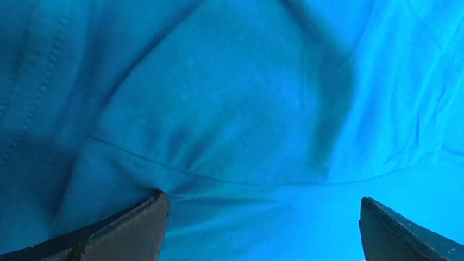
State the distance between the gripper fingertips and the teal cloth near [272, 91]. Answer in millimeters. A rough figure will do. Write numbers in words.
fifty-one millimetres
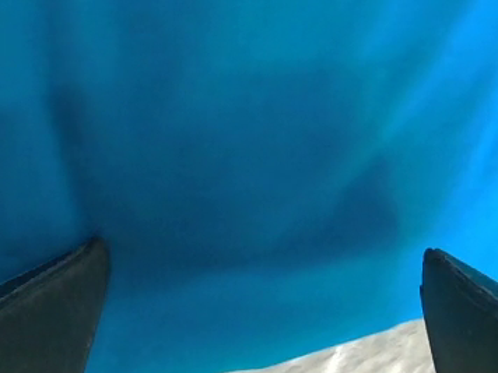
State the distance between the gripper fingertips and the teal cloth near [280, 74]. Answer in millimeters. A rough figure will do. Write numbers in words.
fifty millimetres
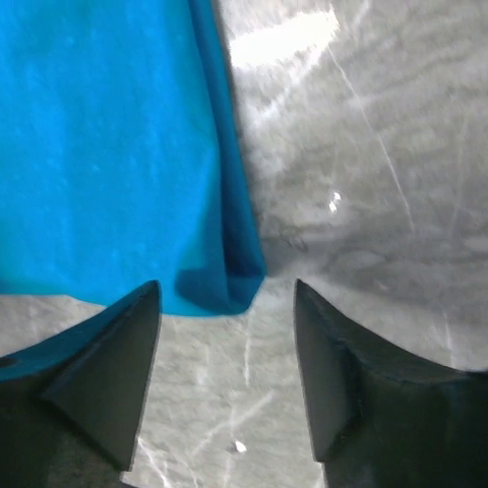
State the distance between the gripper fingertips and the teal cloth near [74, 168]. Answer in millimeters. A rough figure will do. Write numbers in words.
eighty-seven millimetres
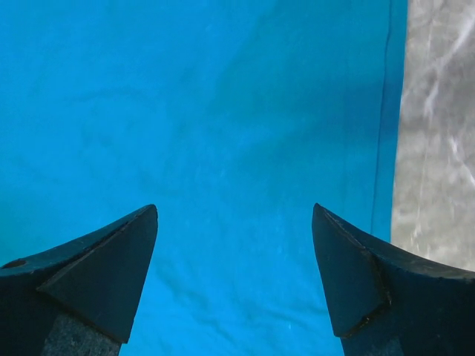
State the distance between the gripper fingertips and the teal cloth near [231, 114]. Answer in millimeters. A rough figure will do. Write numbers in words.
eighty-three millimetres
